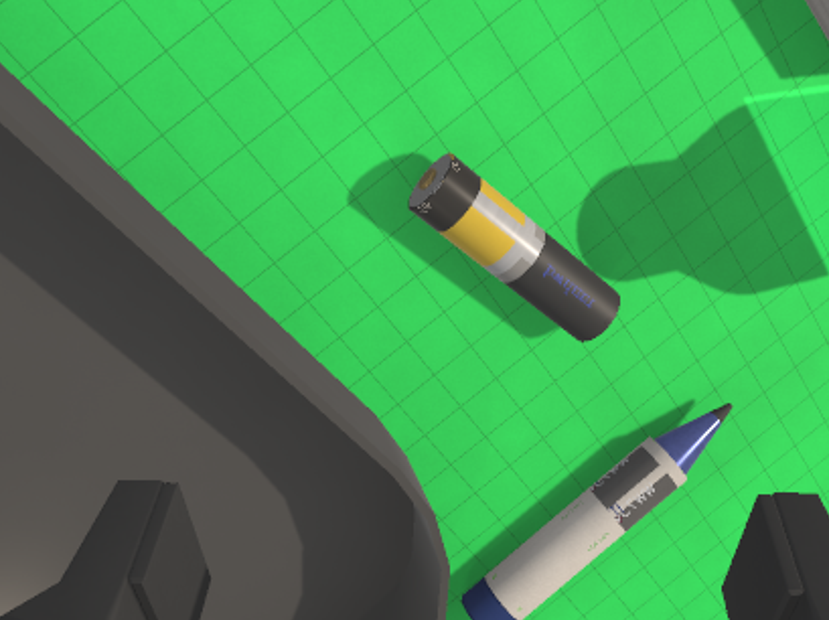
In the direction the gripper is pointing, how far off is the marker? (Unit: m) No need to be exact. Roughly 0.09 m
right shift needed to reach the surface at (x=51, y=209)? No
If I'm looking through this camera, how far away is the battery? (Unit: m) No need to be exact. Roughly 0.22 m
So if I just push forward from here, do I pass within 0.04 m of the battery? Yes
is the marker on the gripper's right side Yes
